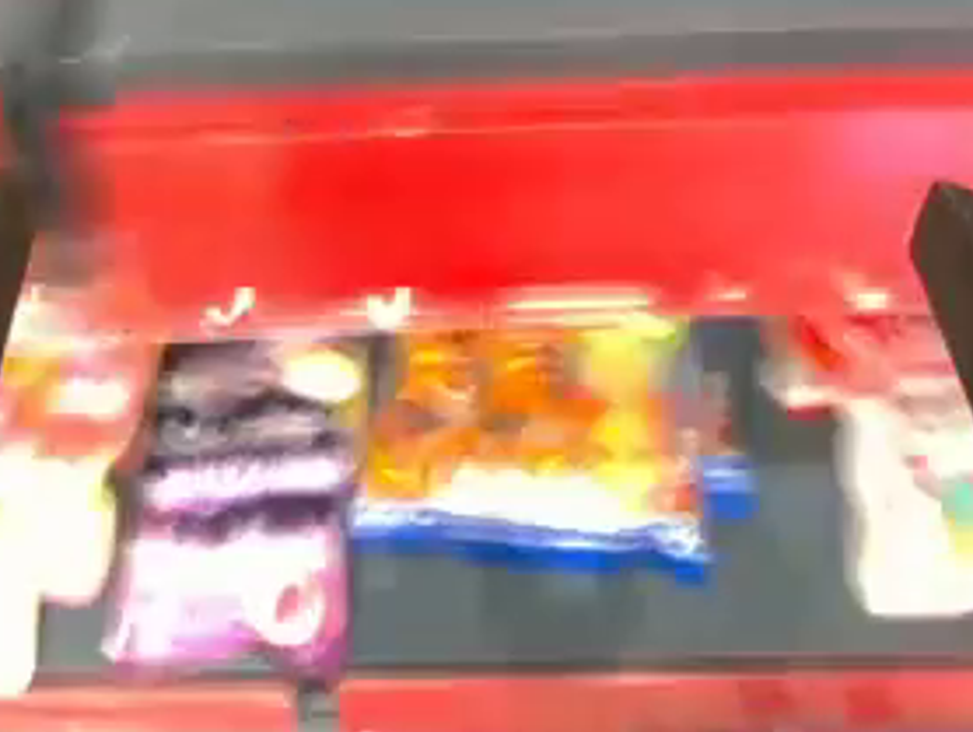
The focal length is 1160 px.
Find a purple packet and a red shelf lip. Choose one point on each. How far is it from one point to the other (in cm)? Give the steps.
Purple packet: pixel (236, 590), depth ≈ 48.7 cm
Red shelf lip: pixel (796, 702), depth ≈ 47.7 cm
Gap in the image plane ≈ 23.7 cm
Depth gap = 48.7 - 47.7 = 1.0 cm
Distance = sqrt(gap in the image plane^2 + depth gap^2) = sqrt(23.7^2 + 1.0^2) = 23.7 cm
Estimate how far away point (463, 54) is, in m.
0.163
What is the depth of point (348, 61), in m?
0.162
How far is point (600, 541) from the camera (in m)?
0.477
